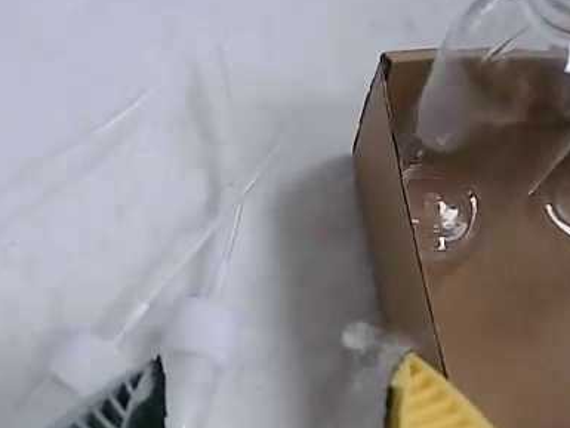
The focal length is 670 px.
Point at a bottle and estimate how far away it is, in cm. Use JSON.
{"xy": [532, 59], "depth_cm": 15.4}
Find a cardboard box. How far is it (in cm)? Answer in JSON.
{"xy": [555, 332], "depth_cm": 21.2}
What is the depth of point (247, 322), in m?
0.214
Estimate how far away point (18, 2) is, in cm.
27.1
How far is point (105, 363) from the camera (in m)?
0.202
